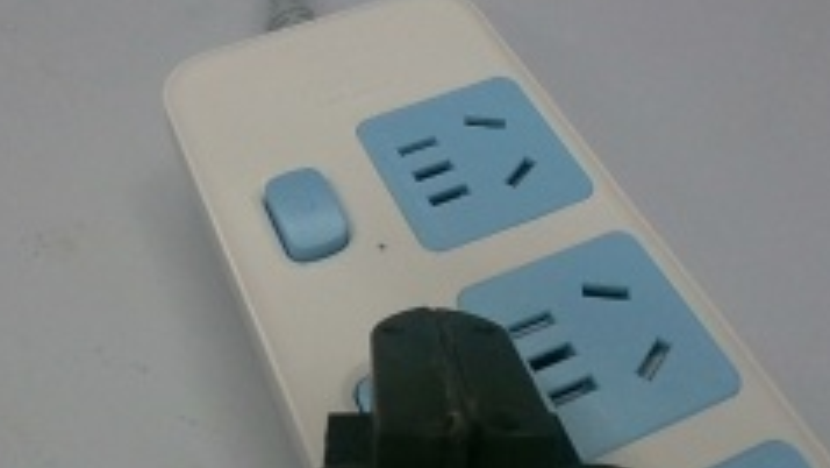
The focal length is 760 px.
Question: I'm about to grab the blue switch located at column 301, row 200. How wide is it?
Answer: 0.5 inches

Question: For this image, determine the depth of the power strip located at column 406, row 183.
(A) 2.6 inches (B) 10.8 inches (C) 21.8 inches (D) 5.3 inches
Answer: D

